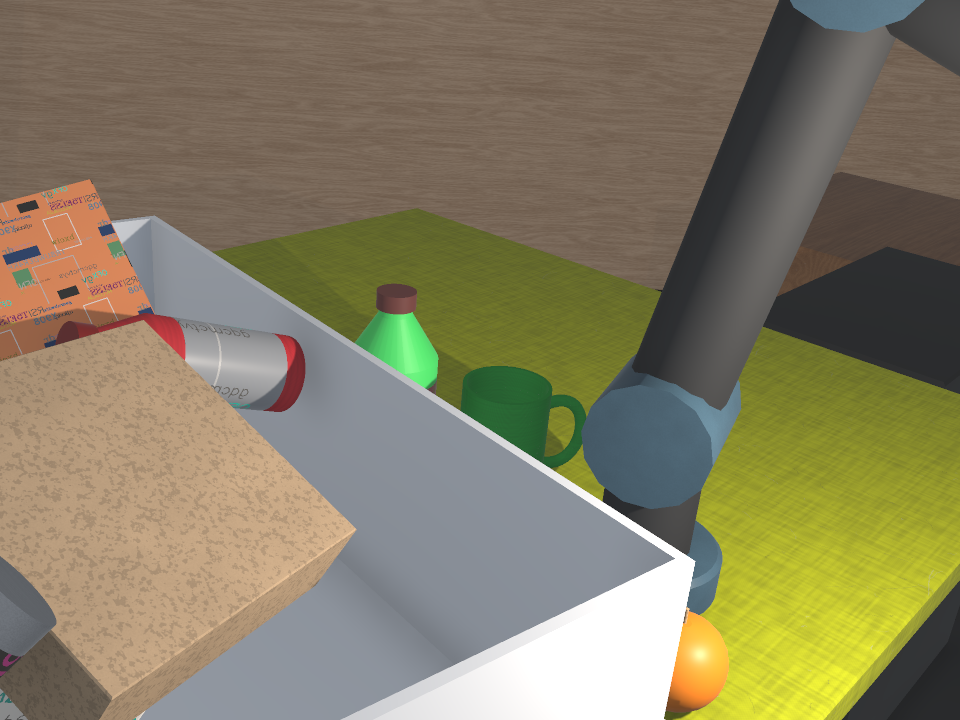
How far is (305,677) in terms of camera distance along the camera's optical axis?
2.070 ft

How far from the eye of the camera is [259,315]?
30.10 inches

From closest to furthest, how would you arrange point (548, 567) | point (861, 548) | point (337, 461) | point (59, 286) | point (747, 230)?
point (548, 567) → point (747, 230) → point (59, 286) → point (337, 461) → point (861, 548)

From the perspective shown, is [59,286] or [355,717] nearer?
[355,717]

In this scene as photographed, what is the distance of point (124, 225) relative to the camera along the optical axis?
0.873 m

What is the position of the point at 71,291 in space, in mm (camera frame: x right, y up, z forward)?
(-258, 43, 657)

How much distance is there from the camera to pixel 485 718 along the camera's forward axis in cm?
42.0

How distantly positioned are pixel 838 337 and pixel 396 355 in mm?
869

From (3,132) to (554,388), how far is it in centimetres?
279.7

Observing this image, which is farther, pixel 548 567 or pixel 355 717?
pixel 548 567

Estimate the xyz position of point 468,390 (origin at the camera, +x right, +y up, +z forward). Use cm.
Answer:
(-0.9, -2.3, 80.1)

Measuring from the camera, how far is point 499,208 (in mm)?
3525

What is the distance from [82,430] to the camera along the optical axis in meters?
0.487

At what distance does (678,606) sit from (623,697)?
0.050 m

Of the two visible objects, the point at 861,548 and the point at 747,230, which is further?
the point at 861,548

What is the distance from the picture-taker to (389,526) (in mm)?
681

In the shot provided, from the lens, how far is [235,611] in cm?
45.7

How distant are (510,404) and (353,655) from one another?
226 mm

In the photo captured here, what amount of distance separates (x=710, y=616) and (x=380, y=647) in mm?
232

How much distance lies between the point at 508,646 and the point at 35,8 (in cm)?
322.3

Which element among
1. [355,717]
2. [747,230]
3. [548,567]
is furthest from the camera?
[747,230]

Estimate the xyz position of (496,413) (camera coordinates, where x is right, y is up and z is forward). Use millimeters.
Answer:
(13, -41, 789)

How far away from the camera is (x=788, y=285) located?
2474 millimetres
